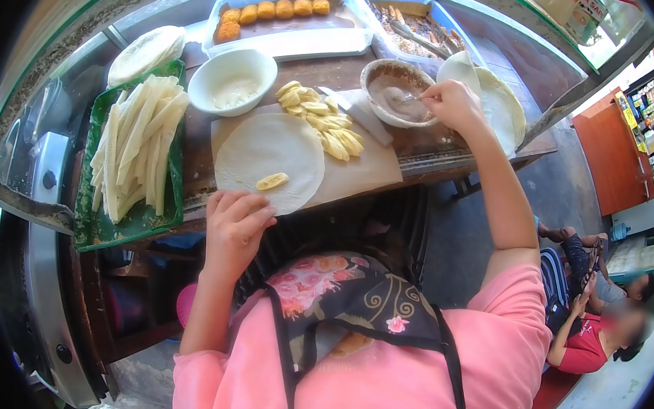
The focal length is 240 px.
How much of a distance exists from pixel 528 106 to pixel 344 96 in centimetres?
77.3

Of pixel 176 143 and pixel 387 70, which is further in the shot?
pixel 387 70

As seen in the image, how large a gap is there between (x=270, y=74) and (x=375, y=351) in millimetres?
428

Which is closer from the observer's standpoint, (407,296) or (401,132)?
(407,296)

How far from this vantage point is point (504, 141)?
1.201 ft

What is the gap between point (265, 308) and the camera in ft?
0.901

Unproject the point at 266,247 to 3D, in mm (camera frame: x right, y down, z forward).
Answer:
(-138, 96, 511)

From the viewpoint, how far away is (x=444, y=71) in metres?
0.350

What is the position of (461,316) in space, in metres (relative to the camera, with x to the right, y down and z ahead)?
(0.159, 0.135, 0.223)

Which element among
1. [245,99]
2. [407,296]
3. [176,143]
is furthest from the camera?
[245,99]

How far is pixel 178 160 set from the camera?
1.050 ft

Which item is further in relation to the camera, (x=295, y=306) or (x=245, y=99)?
(x=245, y=99)

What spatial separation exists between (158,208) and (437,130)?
52.9 cm

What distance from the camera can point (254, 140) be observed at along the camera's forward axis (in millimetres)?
356

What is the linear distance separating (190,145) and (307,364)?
0.372 meters

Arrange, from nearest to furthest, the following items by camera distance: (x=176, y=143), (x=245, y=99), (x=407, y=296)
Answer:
(x=407, y=296) → (x=176, y=143) → (x=245, y=99)

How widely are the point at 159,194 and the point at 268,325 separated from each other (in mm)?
250

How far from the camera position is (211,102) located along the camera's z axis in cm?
35.9

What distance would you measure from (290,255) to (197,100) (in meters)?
0.373

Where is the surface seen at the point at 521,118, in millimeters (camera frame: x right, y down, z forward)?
(428, -190, 356)

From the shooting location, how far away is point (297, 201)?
0.337 m

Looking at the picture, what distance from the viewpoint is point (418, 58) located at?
410mm

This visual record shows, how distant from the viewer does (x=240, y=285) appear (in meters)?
0.500
